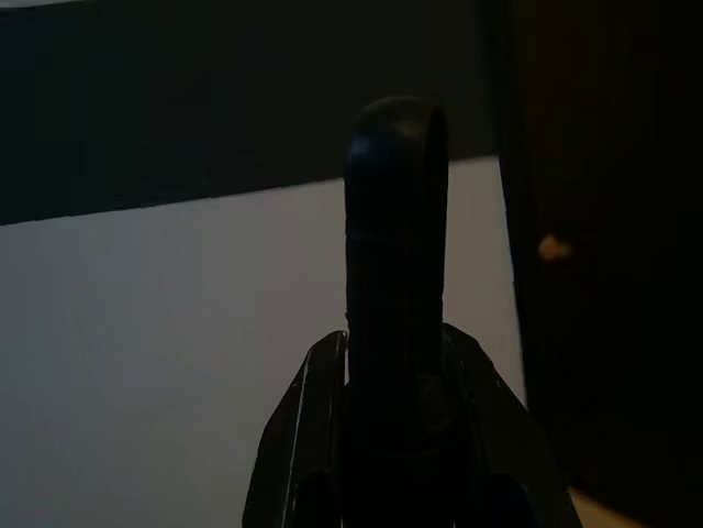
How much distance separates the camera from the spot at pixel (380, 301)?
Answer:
6.8 cm
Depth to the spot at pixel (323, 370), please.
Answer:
8.1 cm
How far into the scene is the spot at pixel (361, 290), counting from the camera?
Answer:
6.9 cm
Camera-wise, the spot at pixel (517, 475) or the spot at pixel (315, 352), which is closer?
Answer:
the spot at pixel (517, 475)
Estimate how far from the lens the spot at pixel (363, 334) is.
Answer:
7.0 cm
